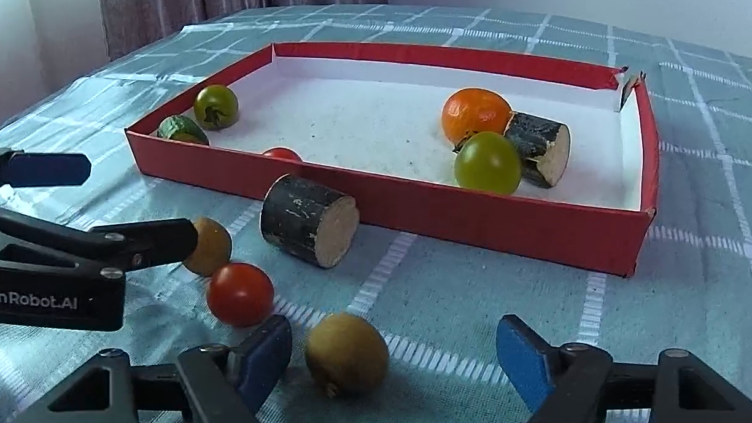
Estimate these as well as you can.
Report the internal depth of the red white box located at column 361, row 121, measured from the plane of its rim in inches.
1.3 inches

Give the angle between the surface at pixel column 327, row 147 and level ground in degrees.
1 deg

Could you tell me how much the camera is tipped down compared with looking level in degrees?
36 deg

